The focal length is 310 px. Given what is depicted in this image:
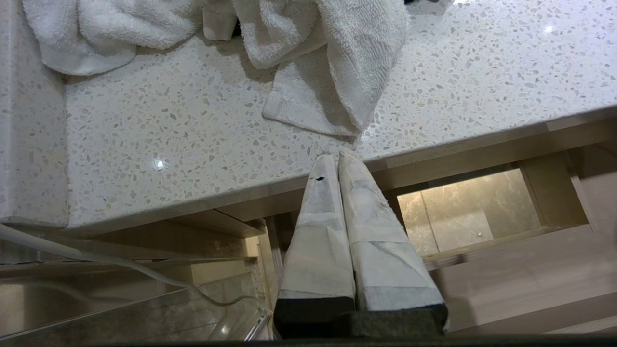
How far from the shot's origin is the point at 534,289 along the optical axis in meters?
0.729

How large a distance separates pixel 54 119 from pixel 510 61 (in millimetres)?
318

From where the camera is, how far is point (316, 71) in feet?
0.675

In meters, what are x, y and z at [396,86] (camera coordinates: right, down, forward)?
(0.062, -0.067, 0.216)

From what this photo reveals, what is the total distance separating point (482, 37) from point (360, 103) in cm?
12.3

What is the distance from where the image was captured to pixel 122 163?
205 mm

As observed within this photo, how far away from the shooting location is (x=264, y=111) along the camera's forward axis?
8.13 inches

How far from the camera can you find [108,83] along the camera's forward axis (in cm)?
21.9

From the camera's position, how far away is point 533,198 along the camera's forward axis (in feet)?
2.547

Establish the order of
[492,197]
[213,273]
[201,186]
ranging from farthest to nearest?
[492,197] > [213,273] > [201,186]

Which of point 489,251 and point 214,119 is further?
point 489,251

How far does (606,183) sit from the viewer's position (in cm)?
77.9

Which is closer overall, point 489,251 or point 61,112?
point 61,112

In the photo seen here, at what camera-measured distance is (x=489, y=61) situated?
22.2 cm

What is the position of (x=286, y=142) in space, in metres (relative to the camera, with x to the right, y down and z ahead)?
(-0.015, -0.026, 0.206)

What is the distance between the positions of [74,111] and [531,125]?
1.044 ft

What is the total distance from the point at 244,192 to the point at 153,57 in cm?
12.1
